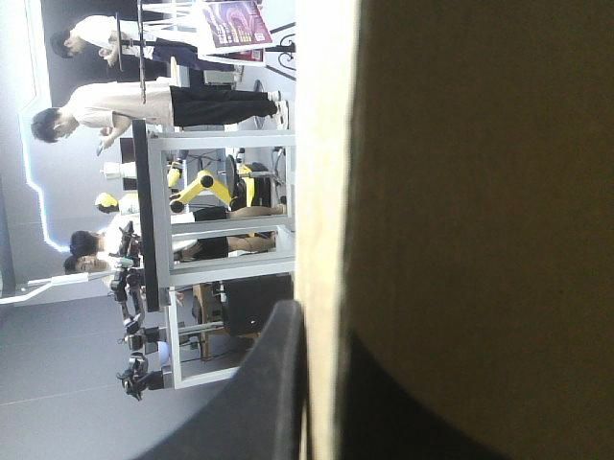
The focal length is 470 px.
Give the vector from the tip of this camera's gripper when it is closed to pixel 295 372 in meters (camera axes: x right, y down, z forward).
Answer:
(-0.003, -0.002, -0.035)

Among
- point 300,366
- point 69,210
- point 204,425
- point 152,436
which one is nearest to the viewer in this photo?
point 204,425

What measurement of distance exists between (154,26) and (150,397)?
2.630m

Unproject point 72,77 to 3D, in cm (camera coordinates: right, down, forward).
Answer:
(-169.8, -95.4, 352.5)

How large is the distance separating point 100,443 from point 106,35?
2773mm

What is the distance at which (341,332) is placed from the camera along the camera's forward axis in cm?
7.8

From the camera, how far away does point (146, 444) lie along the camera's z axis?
3.069 meters

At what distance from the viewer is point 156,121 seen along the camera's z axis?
362.6cm

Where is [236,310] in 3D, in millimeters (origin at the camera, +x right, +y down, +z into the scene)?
(-478, 743, 3395)

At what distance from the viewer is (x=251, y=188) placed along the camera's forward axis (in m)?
4.567

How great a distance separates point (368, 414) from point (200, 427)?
2.4 centimetres

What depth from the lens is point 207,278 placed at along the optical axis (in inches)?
95.60

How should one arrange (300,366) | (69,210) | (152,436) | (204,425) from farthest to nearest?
(69,210) → (152,436) → (300,366) → (204,425)

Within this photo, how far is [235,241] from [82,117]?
4.659 ft

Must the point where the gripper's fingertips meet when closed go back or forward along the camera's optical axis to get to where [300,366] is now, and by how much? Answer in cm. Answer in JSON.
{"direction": "back", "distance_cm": 2.7}

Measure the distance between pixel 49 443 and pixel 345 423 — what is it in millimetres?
3741

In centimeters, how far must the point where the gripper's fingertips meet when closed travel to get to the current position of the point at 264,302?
341.5

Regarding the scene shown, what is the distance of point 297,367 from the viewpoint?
0.297 feet

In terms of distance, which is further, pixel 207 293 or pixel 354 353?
pixel 207 293

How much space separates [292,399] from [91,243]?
3858 millimetres

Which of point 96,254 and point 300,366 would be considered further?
point 96,254

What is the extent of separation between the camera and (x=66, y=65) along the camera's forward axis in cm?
349.6

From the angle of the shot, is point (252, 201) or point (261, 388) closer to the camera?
point (261, 388)

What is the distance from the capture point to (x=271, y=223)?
358.6 cm

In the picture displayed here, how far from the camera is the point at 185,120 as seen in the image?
145.92 inches

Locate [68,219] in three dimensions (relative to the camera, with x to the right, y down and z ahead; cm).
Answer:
(-215.7, 12.4, 439.9)
